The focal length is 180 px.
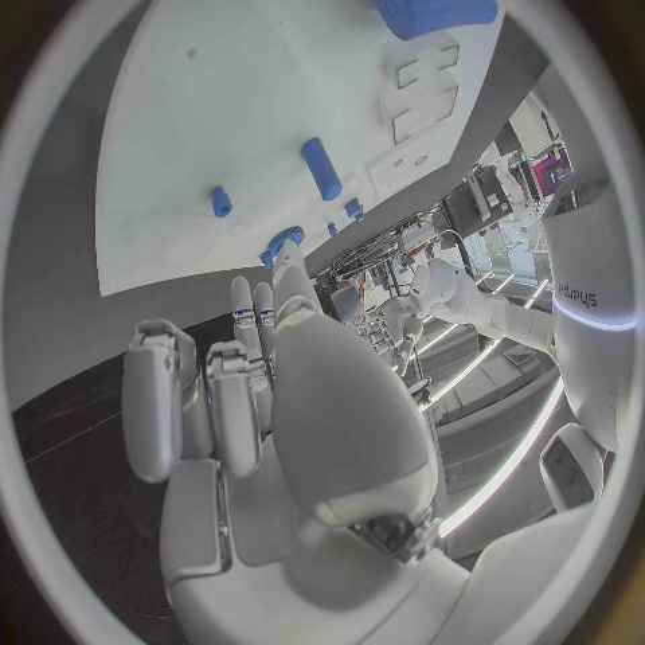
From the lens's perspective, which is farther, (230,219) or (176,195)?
(230,219)

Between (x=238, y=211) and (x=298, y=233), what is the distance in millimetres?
110

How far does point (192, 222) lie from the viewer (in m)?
0.123

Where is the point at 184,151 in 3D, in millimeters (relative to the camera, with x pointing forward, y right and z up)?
(66, -71, 73)

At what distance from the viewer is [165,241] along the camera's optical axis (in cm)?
12.1

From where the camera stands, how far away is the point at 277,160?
4.51 inches

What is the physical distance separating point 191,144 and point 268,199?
9.4cm

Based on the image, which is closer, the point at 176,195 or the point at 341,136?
the point at 176,195

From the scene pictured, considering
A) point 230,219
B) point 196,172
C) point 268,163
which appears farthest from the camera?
point 230,219

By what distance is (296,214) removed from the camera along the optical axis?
0.214m

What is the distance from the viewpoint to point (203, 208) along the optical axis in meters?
0.116

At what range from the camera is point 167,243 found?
4.95 inches

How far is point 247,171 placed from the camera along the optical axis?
109mm

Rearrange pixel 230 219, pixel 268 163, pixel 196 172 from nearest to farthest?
1. pixel 196 172
2. pixel 268 163
3. pixel 230 219

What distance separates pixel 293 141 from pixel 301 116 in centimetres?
1.9

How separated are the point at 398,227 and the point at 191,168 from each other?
65.4 centimetres

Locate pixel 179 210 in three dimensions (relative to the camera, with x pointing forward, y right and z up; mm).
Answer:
(101, -100, 65)

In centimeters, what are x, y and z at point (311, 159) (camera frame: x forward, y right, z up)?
(11.3, -0.4, 9.4)

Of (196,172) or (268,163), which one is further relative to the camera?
(268,163)

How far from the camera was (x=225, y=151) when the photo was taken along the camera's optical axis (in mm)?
83

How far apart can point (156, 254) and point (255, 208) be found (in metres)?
0.103

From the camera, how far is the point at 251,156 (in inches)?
3.88

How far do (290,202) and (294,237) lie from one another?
6.4 cm
